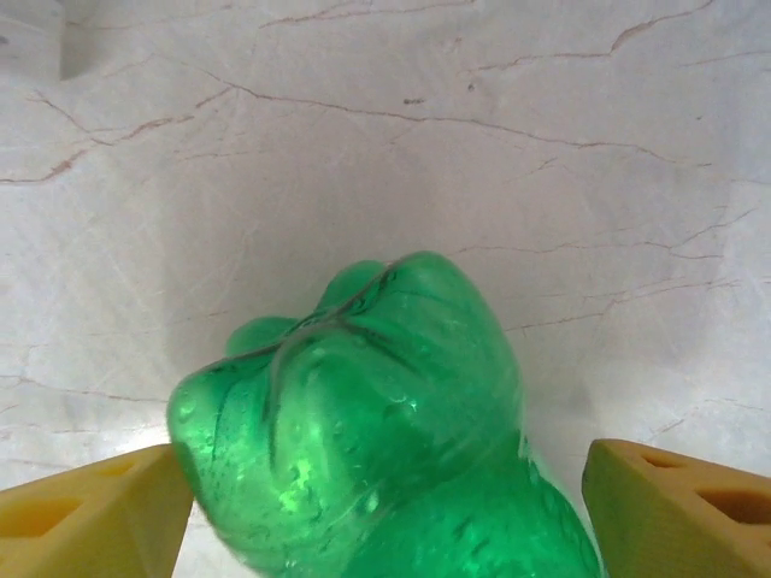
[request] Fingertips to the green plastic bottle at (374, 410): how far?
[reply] around 27 millimeters
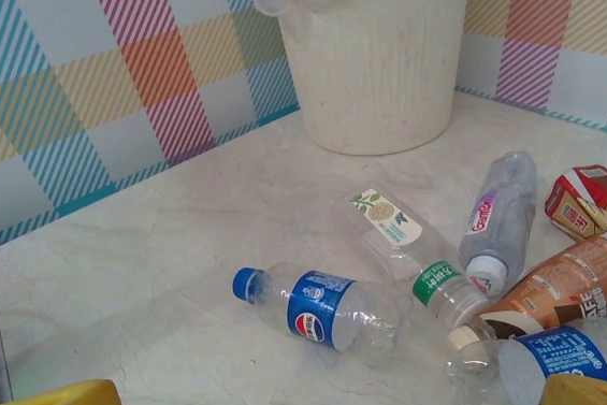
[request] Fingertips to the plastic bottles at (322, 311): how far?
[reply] around 224 millimeters
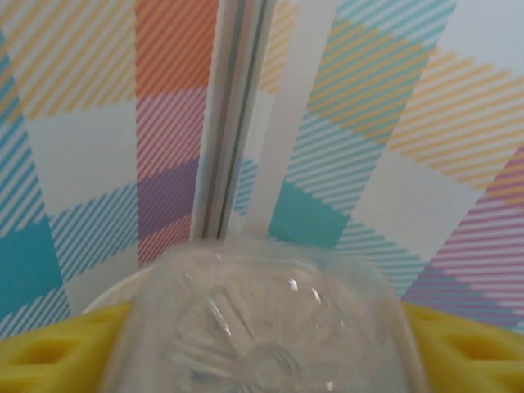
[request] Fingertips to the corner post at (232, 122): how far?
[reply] around 293 millimeters
